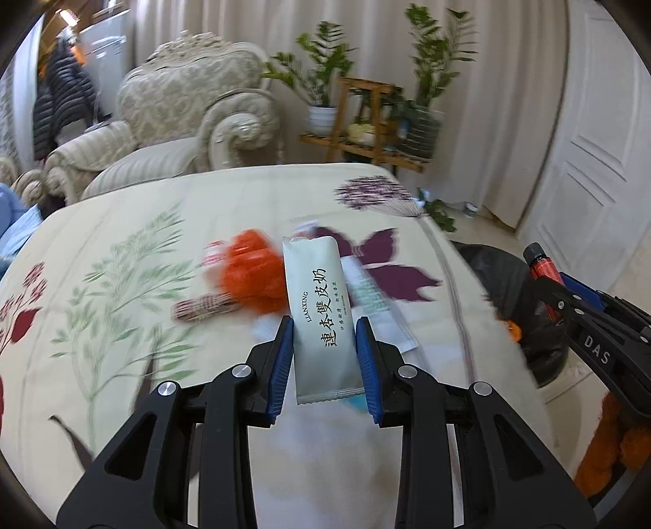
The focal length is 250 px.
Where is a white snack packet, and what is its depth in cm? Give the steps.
Pixel: (320, 301)
Opposite edges: (293, 322), (351, 314)
Size in the image = sqrt((351 - 293)^2 + (322 - 314)^2) = 59 px
Actual size ≈ 2.8 cm
Distance = focal length * actual size / size in the image = 250 * 2.8 / 59 = 11.9 cm
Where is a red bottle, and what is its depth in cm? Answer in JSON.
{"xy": [541, 265], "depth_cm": 14.5}
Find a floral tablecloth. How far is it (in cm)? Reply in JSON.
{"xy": [121, 265], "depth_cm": 20.8}
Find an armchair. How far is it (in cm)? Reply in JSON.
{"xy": [191, 118], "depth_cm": 114.9}
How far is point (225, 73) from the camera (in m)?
1.070
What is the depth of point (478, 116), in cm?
112.4
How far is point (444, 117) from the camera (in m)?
1.214
